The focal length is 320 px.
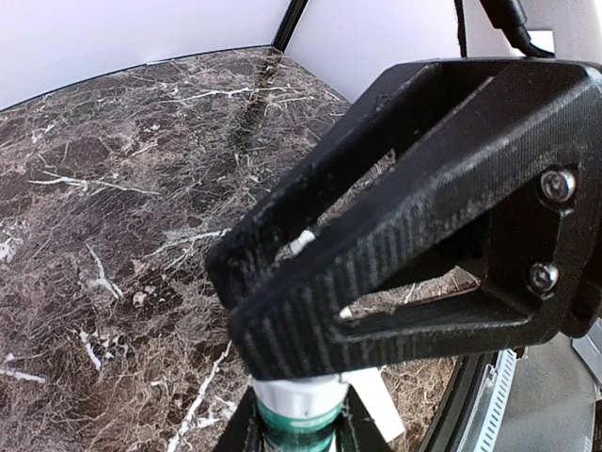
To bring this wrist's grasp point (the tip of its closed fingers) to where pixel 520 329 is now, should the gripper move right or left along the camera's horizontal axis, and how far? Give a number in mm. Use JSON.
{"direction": "right", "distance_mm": 49}

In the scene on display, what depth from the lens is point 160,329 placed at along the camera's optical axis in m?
0.27

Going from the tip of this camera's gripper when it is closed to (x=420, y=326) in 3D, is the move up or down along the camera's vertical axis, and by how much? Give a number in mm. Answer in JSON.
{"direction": "up", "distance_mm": 35}

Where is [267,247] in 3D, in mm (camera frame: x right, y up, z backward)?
(-6, -4, -73)

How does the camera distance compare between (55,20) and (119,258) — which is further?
(55,20)

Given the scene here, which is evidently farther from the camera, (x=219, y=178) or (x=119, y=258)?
(x=219, y=178)

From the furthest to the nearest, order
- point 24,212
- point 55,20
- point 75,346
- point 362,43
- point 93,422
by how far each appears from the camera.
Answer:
point 362,43, point 55,20, point 24,212, point 75,346, point 93,422

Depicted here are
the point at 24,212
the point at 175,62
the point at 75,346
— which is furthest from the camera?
the point at 175,62

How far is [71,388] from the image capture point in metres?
0.21

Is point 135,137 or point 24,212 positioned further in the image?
point 135,137

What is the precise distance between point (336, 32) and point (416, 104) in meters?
0.79

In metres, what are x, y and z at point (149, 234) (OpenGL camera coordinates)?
(-0.154, -0.007, -0.324)

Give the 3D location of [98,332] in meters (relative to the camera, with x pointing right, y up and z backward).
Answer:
(-0.176, -0.095, -0.245)

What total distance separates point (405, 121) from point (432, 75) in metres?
0.02

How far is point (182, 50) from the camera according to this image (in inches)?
22.82

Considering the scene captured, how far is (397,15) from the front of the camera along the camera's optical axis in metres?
0.60

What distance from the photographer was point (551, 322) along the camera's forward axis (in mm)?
58

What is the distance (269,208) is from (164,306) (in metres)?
0.26

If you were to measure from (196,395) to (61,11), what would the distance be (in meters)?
0.54

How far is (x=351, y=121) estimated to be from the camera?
0.08 m

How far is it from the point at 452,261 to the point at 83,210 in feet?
1.16

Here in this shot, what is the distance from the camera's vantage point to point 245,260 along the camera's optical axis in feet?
0.23

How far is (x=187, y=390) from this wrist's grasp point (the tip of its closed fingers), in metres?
0.20

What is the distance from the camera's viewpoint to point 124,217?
0.32 metres

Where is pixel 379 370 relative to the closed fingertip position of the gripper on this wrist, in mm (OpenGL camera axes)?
(95, -108, -241)

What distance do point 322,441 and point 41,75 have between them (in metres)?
0.59

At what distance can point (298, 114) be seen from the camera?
1.892 ft
